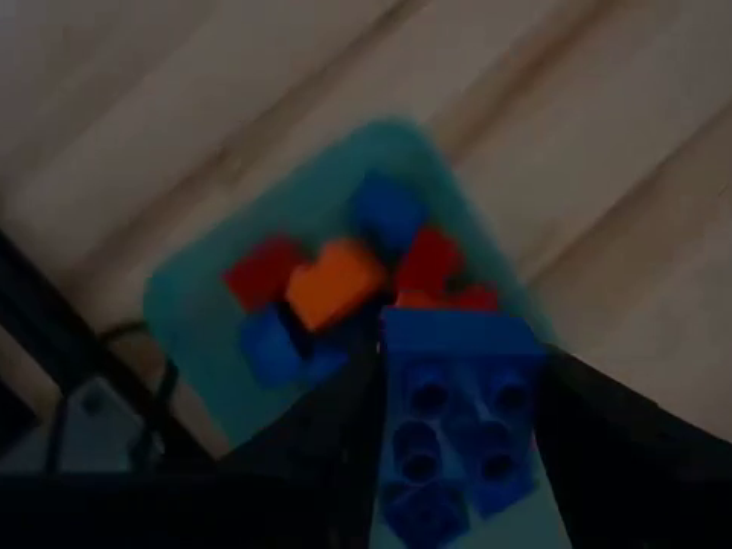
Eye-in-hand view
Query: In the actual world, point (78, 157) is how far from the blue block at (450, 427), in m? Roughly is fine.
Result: 0.25 m
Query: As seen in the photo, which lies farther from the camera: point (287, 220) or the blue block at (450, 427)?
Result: point (287, 220)
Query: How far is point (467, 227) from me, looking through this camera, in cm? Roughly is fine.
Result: 24 cm
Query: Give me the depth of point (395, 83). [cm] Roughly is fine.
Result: 25 cm
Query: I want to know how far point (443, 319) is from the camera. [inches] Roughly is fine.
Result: 4 in
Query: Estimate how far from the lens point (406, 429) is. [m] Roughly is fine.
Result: 0.10 m
